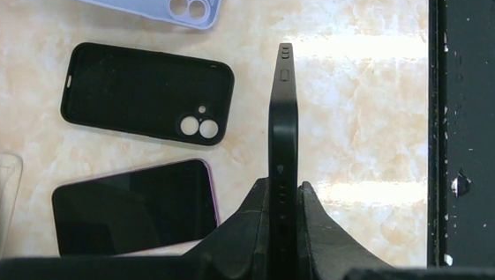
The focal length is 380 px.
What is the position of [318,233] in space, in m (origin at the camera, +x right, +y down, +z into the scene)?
(0.017, 0.023, 0.091)

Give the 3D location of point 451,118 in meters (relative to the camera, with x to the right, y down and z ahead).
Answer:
(0.179, -0.019, 0.318)

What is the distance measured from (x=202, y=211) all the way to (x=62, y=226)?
0.421ft

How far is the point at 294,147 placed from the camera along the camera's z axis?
0.10 meters

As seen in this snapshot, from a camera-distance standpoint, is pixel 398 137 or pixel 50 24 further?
pixel 50 24

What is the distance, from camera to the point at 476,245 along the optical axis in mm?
306

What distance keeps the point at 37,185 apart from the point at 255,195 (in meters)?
0.31

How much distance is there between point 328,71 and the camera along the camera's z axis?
1.109 feet

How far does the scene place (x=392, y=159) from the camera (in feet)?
1.07

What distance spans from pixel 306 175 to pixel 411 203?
0.10 m

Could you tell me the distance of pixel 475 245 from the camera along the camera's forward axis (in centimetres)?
30.7

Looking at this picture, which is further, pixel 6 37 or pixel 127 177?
pixel 6 37

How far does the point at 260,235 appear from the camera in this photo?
0.09 metres

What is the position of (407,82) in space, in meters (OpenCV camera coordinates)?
(0.142, -0.052, 0.328)

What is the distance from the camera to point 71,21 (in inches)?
14.75

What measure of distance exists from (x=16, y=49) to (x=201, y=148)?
8.04 inches

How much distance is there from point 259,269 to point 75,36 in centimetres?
35.9

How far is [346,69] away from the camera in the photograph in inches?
13.23

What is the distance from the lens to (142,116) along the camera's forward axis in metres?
0.35

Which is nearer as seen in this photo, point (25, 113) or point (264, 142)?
point (264, 142)

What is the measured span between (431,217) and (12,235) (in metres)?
0.38
